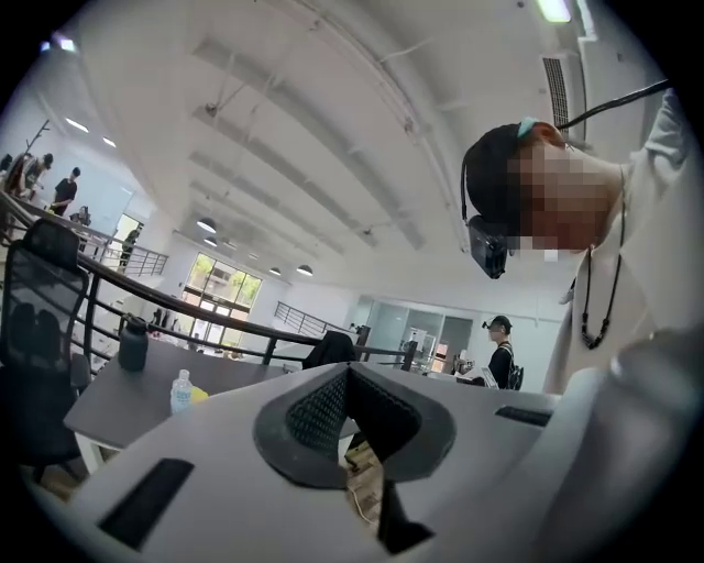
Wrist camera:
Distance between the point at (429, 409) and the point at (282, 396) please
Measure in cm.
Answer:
~6.7 cm.
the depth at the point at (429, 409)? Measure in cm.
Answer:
~5.8 cm.
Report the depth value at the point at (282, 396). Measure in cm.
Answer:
~6.6 cm.
